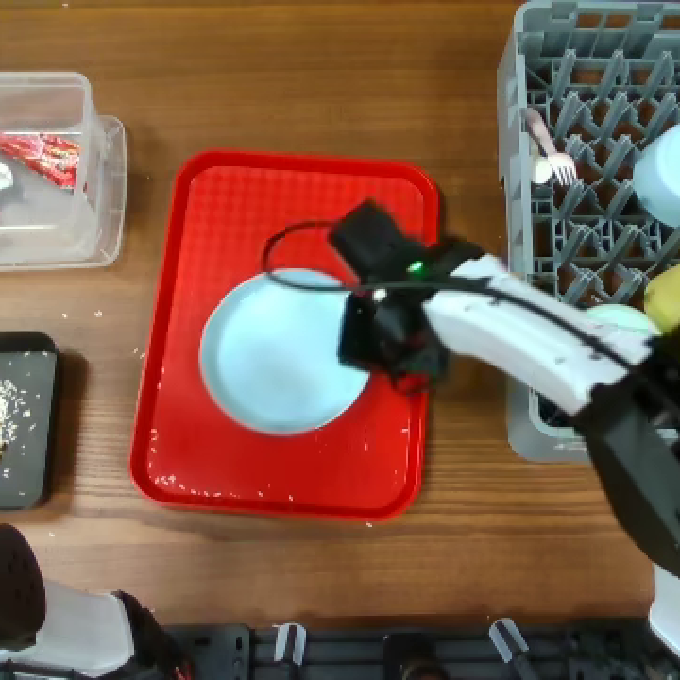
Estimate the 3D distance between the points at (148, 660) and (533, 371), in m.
0.402
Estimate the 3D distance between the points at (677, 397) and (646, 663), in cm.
30.0
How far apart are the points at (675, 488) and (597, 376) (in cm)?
7.4
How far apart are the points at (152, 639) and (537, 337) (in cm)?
40.8
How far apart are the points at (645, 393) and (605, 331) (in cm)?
4.5
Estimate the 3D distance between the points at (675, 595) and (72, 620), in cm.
41.9
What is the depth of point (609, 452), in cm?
46.8
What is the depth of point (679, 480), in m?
0.478
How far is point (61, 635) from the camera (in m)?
0.566
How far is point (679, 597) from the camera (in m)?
0.601
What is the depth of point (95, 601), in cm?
65.4
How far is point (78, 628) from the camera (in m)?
0.601
